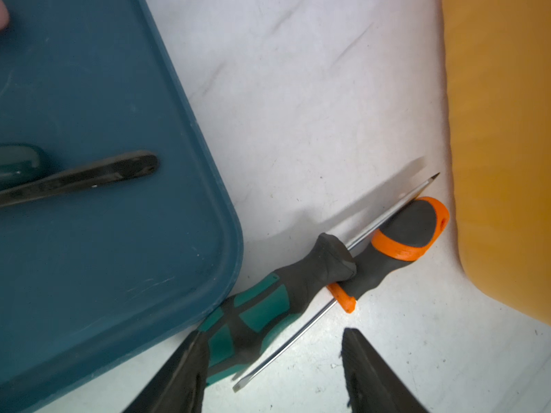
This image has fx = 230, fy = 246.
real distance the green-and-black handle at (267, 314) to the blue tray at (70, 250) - 9 cm.
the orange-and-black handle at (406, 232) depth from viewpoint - 12 cm.
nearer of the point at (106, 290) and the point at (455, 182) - The point at (106, 290).
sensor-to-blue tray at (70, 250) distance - 10 cm.
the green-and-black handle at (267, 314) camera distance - 10 cm.
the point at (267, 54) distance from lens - 12 cm.
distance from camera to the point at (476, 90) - 13 cm.
